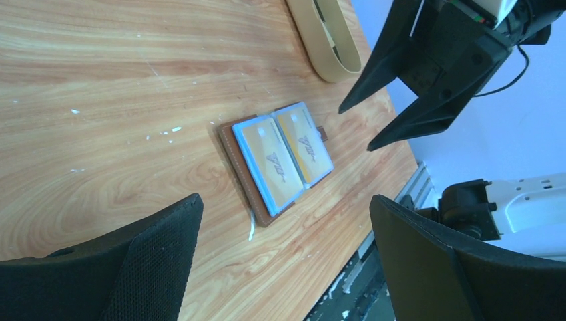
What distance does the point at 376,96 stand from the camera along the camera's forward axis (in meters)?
0.619

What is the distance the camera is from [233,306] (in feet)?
0.758

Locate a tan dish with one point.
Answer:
[330, 40]

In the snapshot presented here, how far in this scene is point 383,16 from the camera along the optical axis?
2.285 ft

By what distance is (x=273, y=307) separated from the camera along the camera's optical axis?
0.852 ft

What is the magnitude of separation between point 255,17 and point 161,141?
0.758 ft

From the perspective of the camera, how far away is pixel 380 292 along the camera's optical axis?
1.298ft

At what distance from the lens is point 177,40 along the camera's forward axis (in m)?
0.265

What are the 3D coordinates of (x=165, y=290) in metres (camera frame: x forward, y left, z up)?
(0.105, 0.045, -0.047)

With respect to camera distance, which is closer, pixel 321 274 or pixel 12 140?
pixel 12 140

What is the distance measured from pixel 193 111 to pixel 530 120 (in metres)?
0.701

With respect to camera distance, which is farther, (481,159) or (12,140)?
(481,159)

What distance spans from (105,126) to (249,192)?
0.409ft

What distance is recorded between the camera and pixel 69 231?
0.547 ft

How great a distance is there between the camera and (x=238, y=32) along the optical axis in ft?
1.103

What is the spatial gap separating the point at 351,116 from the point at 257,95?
0.220 m

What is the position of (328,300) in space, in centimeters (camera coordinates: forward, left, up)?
(31.9, -4.5, -15.2)

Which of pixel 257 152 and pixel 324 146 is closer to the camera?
pixel 257 152

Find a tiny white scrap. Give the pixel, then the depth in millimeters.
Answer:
(251,228), 268 millimeters
